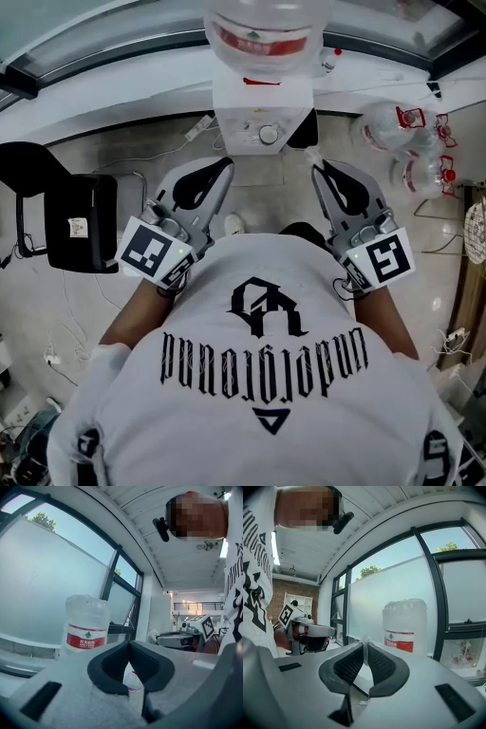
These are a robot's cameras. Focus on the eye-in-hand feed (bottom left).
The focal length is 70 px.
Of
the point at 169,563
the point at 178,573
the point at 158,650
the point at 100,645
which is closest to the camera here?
the point at 158,650

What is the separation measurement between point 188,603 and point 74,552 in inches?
338.55

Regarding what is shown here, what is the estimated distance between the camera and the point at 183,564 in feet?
4.529

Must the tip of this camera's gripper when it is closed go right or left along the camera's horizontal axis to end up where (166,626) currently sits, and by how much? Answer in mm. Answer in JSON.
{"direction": "right", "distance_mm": 804}

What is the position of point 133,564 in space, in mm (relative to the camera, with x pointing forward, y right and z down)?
(1581, 284, -1063)

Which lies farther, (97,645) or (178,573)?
(178,573)

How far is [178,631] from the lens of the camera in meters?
0.199

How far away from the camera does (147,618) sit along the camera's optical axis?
142.3 cm

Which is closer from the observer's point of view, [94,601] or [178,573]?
[94,601]

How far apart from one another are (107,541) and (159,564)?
1.544m

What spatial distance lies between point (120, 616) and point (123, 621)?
0.182m

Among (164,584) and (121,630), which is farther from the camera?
(164,584)

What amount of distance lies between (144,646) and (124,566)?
1.655m

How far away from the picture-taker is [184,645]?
0.136 m

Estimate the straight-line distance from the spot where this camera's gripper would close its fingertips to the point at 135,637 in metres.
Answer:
1.528

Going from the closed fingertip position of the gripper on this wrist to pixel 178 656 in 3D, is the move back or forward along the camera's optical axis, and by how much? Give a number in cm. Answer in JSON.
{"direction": "back", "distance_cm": 6.6}

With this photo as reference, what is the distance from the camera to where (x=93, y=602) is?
35.2 centimetres

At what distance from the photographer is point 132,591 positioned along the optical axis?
4.861ft

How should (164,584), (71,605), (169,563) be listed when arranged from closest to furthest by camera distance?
1. (71,605)
2. (169,563)
3. (164,584)

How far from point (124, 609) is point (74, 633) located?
4.218ft

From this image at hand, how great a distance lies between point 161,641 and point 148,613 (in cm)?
135.8

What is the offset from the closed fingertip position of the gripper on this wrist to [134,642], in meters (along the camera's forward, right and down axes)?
(-0.007, 0.000, 0.003)

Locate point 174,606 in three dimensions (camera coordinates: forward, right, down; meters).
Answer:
(6.288, 5.543, -0.104)

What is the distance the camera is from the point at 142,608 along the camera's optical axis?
156.6cm

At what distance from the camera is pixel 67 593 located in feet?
2.321

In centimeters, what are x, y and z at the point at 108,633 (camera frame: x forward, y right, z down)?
(103.9, -19.9, 38.0)

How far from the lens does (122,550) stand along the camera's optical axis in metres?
1.270
